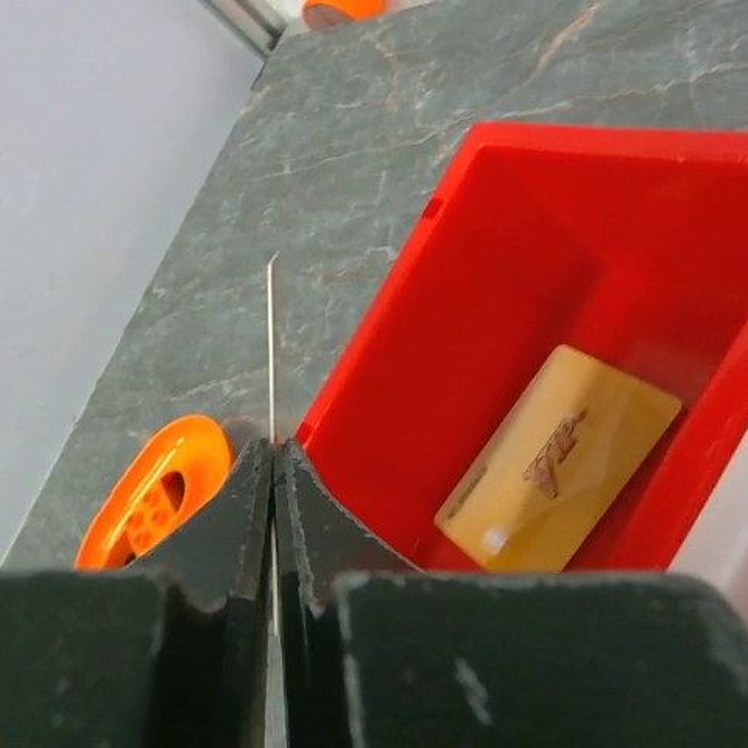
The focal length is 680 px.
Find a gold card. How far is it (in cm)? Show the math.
Location: (588, 419)
Edges: (501, 424), (610, 504)
Span in the image = sqrt((610 - 501)**2 + (504 - 424)**2) = 135 px
Actual span ~ 5.0 cm
Distance = focal length * actual span / span in the image = 680 * 5.0 / 135 = 25.2 cm
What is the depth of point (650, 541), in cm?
14.2
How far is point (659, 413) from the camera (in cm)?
22.2
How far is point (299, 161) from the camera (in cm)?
45.9
